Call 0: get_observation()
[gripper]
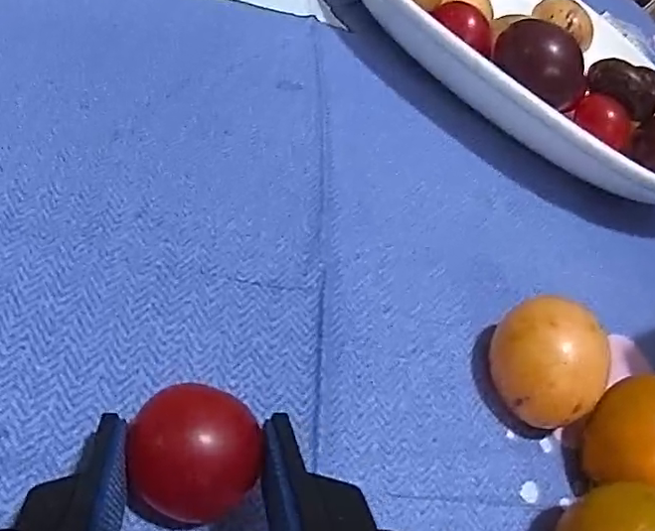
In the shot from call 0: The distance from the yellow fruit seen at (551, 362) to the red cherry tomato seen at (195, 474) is 4.1 inches.
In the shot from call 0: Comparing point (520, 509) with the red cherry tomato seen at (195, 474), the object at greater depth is point (520, 509).
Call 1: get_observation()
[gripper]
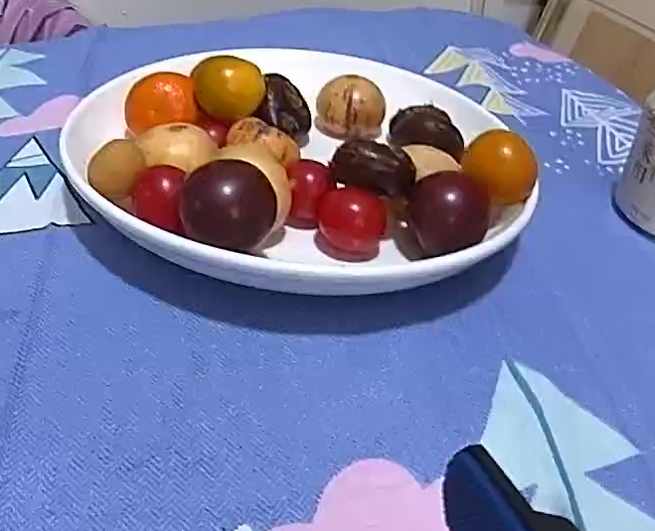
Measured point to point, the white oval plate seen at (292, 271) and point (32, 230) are 5.8 inches apart.
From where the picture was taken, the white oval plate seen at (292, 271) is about 8.8 inches away.
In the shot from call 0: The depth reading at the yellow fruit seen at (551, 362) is 6.3 inches.
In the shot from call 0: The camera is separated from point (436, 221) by 8.4 inches.
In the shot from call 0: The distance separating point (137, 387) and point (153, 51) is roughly 5.5 inches.
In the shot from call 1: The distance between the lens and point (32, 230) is 11.1 inches.
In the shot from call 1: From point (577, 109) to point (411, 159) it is 11.9 inches.
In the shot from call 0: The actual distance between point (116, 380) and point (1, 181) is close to 2.7 inches.
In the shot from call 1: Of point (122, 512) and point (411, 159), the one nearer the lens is point (122, 512).
